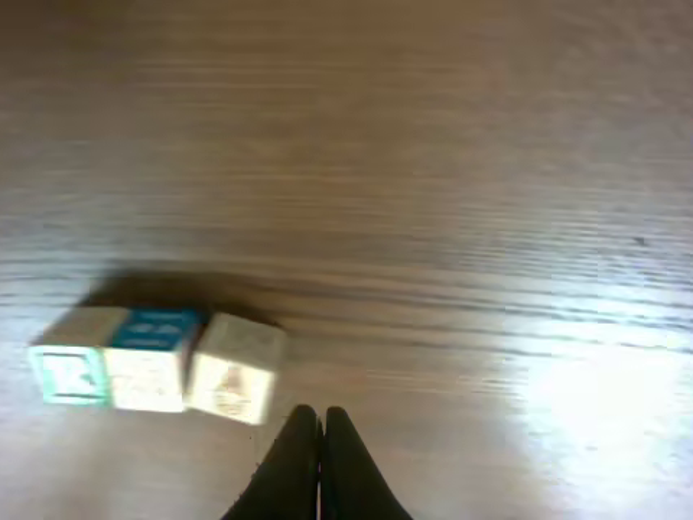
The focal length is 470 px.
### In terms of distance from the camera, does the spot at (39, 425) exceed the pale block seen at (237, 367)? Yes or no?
Yes.

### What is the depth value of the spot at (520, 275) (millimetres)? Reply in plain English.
From where the picture was taken, the spot at (520, 275) is about 187 mm away.

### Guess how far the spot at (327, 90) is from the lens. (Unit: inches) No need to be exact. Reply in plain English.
The z-distance from the camera to the spot at (327, 90) is 6 in.

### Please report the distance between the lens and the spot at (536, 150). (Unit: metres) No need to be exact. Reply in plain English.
Looking through the camera, the spot at (536, 150) is about 0.17 m away.

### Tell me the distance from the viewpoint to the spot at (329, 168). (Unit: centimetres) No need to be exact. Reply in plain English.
The spot at (329, 168) sits 17 cm from the camera.

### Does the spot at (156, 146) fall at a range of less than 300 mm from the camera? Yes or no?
Yes.

